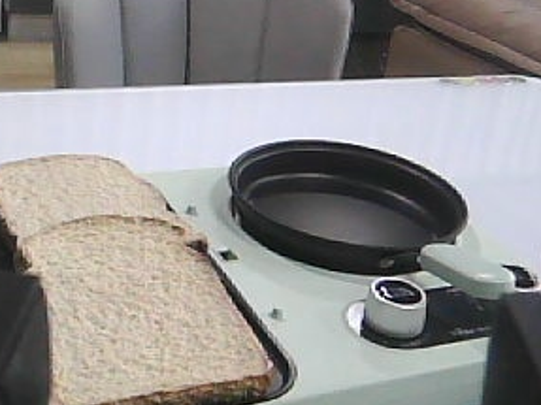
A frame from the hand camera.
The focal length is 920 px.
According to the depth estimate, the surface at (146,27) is 145.7 centimeters from the camera.
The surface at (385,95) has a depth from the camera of 108.3 centimeters.
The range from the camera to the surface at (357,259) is 56.4 centimeters.
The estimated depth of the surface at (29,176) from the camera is 59.6 centimeters.
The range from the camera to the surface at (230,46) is 151.5 centimeters.
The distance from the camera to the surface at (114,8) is 139.8 centimeters.
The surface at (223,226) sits 60.2 centimeters from the camera.
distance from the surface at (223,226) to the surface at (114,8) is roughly 88.0 centimeters
